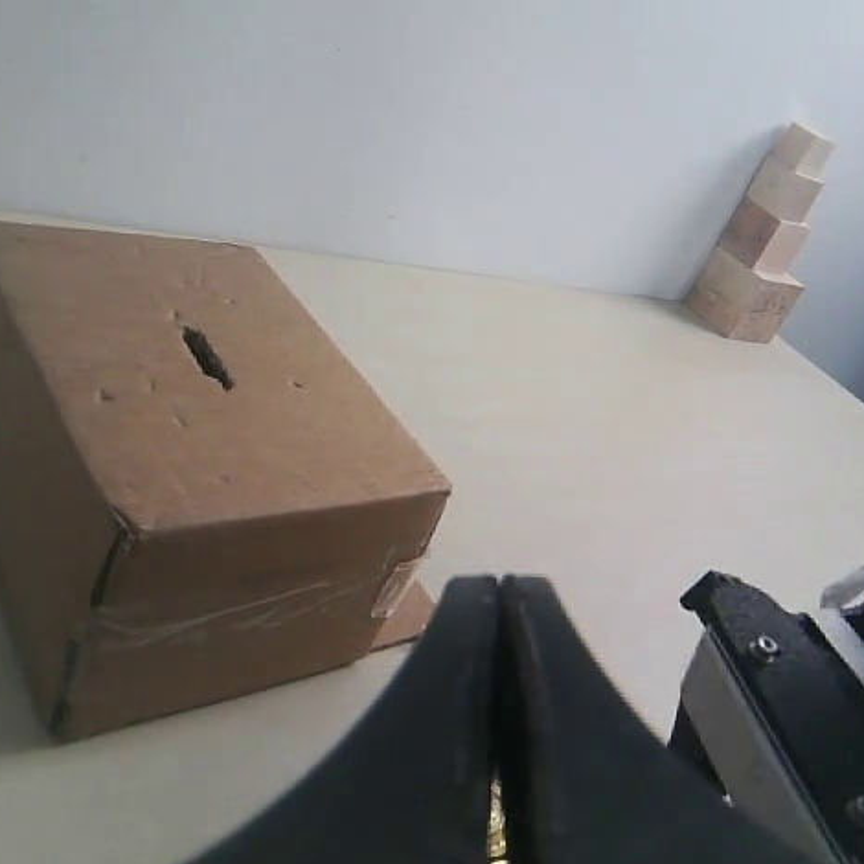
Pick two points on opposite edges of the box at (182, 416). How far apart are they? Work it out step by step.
Actual size ≈ 21.5 cm
Opposite edges: (120, 232), (273, 685)
Size in the image = √((273 − 120)² + (685 − 232)²) = 478 px
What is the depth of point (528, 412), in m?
0.673
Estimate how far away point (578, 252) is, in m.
0.926
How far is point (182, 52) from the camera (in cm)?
60.7
